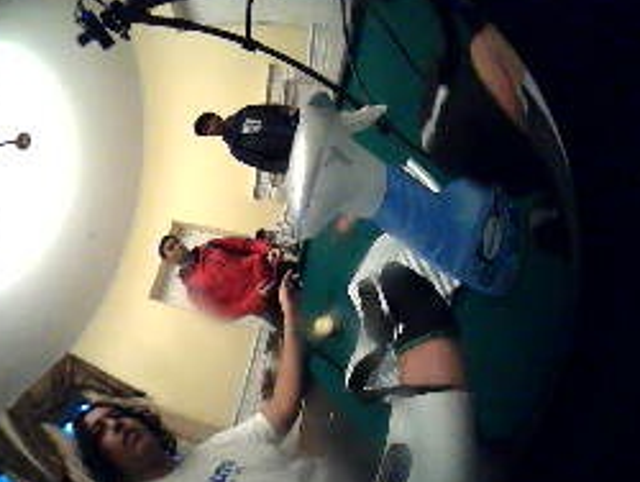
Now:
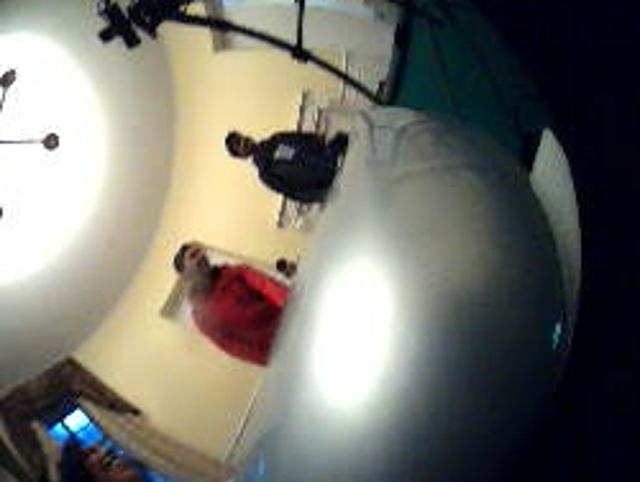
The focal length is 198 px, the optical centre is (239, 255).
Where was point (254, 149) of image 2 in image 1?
[225, 128]
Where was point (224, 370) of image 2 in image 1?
[218, 338]
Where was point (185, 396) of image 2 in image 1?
[185, 372]
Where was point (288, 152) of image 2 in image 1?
[255, 126]
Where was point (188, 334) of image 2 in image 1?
[178, 312]
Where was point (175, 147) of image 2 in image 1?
[145, 131]
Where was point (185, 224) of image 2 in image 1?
[162, 207]
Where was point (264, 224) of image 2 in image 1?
[241, 198]
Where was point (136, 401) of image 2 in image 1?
[139, 384]
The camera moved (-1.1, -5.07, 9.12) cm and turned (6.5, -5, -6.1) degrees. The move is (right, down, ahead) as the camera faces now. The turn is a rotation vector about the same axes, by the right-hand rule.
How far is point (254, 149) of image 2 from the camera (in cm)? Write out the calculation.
Match in image 1: (225, 128)
Lens distortion: too large to triangulate
Depth ≈ 137.5 cm
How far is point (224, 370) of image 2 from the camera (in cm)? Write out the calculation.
Match in image 1: (218, 338)
Lens distortion: too large to triangulate
Depth ≈ 240.5 cm
